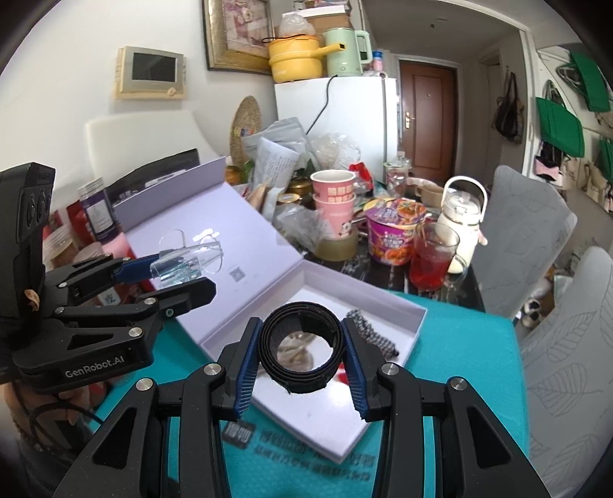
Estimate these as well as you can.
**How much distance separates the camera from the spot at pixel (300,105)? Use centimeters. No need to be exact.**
83

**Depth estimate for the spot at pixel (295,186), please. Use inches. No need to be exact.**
22

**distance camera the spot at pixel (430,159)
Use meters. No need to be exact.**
3.07

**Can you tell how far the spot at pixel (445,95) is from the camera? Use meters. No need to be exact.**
2.36

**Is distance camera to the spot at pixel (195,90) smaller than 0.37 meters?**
No.

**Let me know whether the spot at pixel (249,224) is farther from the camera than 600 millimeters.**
No.

